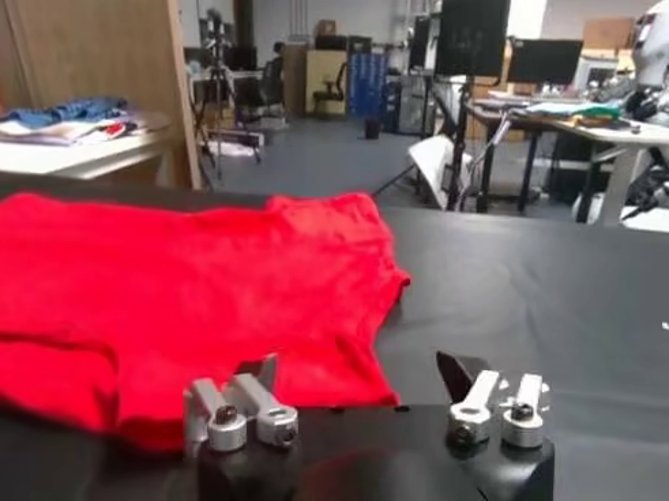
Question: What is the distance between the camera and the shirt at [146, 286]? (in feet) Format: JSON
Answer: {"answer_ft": 1.2}

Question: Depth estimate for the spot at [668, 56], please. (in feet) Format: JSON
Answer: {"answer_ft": 7.1}

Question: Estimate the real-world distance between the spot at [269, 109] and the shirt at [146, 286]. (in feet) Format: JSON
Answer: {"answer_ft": 19.8}

